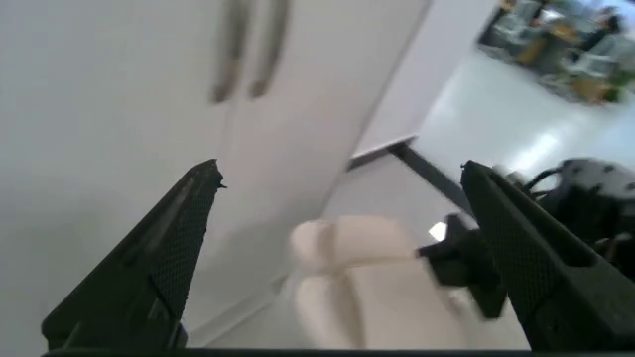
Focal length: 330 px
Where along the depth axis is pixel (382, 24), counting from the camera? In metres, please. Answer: 0.388 metres
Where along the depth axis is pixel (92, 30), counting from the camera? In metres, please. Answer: 0.217 metres
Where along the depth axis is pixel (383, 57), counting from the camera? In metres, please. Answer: 0.433 metres
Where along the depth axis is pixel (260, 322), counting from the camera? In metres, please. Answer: 0.668 metres
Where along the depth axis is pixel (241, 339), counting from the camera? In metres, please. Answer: 0.634 metres
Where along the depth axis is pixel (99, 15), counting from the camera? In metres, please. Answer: 0.214 metres
